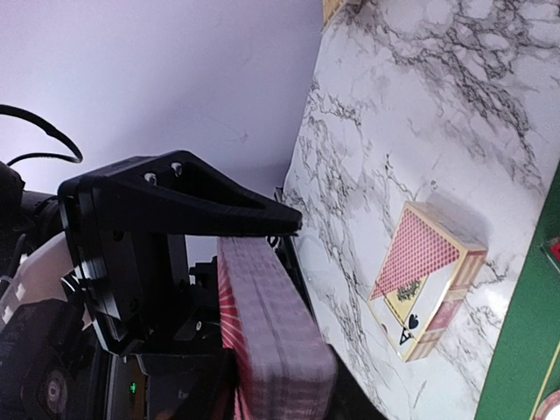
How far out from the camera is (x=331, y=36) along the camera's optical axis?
36.5 cm

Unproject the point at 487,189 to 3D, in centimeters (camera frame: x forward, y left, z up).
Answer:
(14.2, -12.3, 1.0)

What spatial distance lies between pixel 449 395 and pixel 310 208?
30.3 centimetres

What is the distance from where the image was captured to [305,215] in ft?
1.423

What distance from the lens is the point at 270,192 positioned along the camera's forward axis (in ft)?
2.006

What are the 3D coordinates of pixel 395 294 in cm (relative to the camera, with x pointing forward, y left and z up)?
(19.0, -8.5, -6.0)

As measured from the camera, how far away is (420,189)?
201 mm

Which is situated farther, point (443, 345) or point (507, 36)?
point (443, 345)

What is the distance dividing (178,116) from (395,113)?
1.233ft

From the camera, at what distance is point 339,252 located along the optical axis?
32.4 cm

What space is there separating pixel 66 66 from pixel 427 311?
0.574 m

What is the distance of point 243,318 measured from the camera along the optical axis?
7.5 cm

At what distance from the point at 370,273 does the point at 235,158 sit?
36.7 cm

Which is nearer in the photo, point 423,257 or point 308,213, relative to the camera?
point 423,257

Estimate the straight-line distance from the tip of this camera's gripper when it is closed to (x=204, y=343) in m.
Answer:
0.062

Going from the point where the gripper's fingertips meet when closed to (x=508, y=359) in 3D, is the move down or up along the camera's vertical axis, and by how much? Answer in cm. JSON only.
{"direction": "down", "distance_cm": 2.7}

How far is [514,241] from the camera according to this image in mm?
121

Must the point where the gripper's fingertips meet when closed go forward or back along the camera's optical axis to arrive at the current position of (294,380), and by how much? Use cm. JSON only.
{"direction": "back", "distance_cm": 3.4}

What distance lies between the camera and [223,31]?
0.405 m

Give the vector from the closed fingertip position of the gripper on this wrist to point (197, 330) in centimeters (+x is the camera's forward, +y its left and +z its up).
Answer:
(6.3, 4.4, -1.7)

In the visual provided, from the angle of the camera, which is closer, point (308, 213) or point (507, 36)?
point (507, 36)

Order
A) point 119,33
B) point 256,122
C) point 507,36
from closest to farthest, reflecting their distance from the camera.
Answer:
point 507,36, point 119,33, point 256,122

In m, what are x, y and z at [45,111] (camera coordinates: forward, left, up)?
(0.420, 0.414, 0.174)

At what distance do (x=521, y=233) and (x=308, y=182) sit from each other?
0.327m

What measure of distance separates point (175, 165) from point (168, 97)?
0.387 meters

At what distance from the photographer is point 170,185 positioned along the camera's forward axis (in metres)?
0.137

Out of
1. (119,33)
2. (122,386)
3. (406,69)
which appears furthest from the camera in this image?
(122,386)
